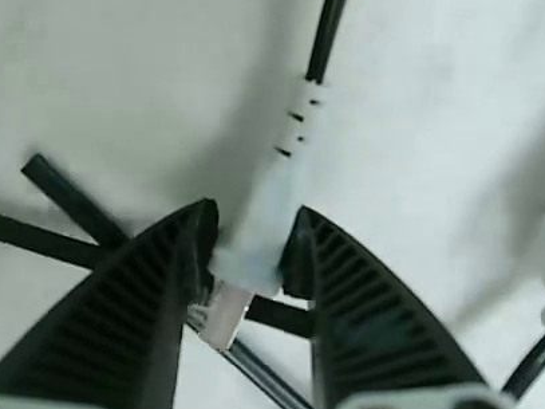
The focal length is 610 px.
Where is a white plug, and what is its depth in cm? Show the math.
Location: (245, 260)
Edges: (226, 348), (291, 103)
Apparent size = sqrt((291 - 226)^2 + (348 - 103)^2) = 253 px
Real size: about 5.4 cm
Depth = focal length * real size / apparent size = 610 * 5.4 / 253 = 13.0 cm
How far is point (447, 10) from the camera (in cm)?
11.6
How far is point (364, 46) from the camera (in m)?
0.119
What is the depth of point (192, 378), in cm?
15.0
